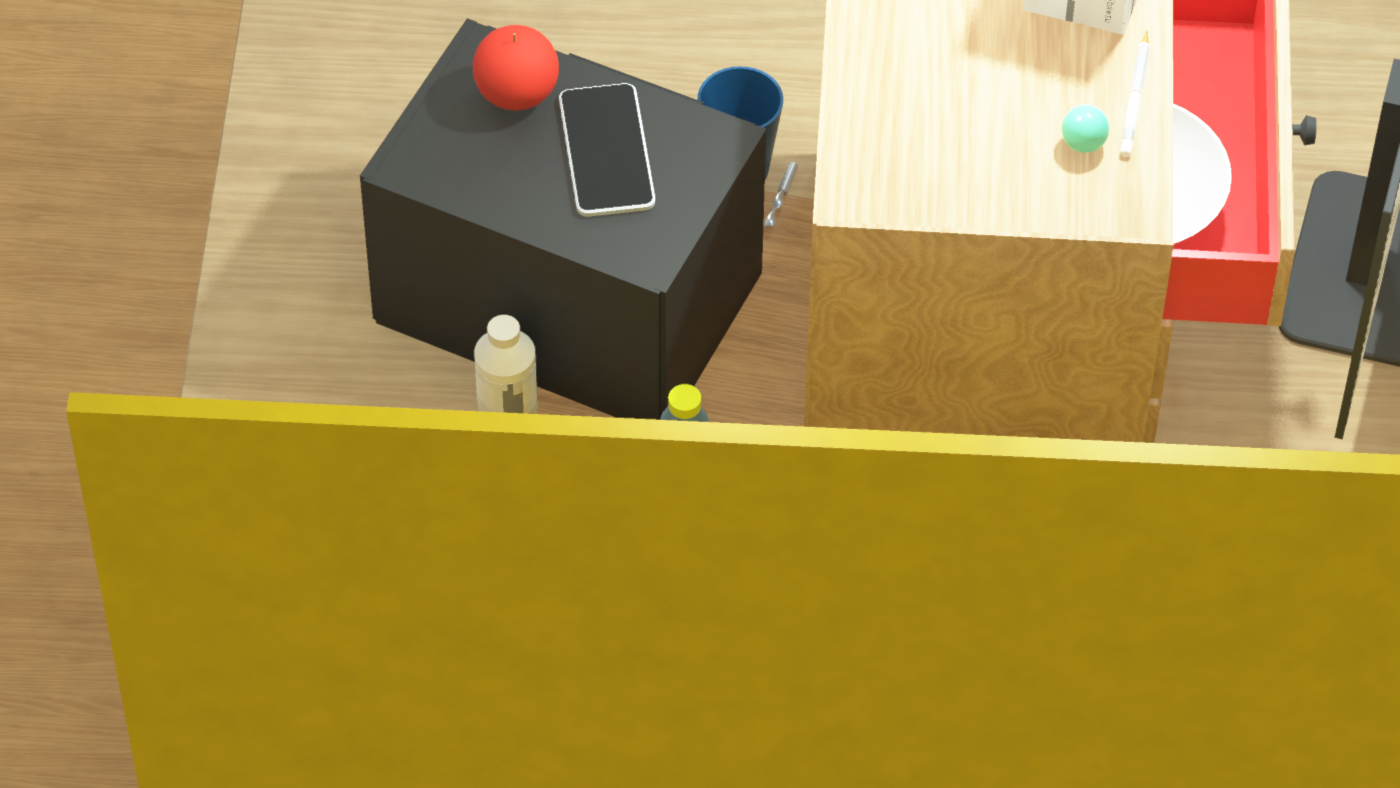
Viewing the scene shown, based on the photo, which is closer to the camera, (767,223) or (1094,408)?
(1094,408)

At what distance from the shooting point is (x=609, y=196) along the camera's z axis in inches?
154.57

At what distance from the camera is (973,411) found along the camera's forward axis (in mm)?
3937

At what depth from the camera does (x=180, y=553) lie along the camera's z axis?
3672mm

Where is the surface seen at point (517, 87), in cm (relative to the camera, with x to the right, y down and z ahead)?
(-17.0, -28.5, 394.6)

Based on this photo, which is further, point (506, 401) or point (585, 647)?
point (506, 401)

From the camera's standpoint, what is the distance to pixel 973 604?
366.9 cm

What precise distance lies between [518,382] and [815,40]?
574mm

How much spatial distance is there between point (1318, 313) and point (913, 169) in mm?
556

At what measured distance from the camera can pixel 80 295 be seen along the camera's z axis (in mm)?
5326

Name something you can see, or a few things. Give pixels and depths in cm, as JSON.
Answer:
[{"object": "bottle", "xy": [505, 369], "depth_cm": 397.5}, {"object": "phone", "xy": [606, 150], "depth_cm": 395.9}]

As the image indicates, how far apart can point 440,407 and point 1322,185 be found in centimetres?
90.8

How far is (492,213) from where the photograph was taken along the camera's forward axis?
3.92 metres

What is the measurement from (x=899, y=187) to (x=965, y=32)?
193 millimetres

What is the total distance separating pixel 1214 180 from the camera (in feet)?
12.71

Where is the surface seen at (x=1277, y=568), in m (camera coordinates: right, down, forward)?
(0.489, 0.148, 3.601)

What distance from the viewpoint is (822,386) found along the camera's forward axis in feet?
12.86

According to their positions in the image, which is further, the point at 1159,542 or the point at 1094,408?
the point at 1094,408
